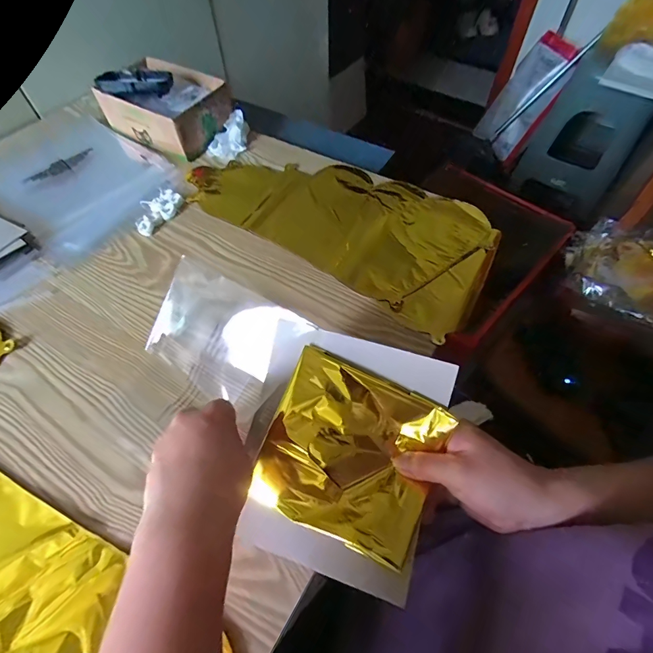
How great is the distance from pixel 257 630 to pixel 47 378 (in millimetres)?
324

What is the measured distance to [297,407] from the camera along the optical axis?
32.4 centimetres

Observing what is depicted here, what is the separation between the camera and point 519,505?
26.7 cm

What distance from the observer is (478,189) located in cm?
92.5

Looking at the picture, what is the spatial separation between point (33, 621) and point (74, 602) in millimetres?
30

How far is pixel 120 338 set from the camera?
418 millimetres

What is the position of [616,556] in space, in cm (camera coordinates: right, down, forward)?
(15.8, 12.6, 20.1)

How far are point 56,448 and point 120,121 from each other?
1.770ft

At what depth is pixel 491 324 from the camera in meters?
0.788

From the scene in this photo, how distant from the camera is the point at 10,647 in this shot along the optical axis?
27.0cm

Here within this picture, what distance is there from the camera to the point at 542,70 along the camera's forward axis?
5.628ft

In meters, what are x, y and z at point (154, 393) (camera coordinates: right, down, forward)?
(-0.177, 0.069, 0.377)

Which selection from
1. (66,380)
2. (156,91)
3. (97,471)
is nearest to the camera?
(97,471)

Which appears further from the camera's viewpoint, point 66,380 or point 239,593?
point 66,380

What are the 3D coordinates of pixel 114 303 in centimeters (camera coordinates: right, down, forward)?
(-25.6, -2.7, 44.5)

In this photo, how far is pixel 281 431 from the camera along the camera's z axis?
1.044 feet

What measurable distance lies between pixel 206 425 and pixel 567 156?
78.99 inches

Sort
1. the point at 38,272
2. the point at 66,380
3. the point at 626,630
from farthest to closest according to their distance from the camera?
the point at 38,272 > the point at 66,380 > the point at 626,630

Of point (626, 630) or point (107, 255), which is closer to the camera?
point (626, 630)

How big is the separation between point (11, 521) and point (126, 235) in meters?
0.351

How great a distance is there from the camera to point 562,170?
171.4cm

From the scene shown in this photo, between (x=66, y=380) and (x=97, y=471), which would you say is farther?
(x=66, y=380)
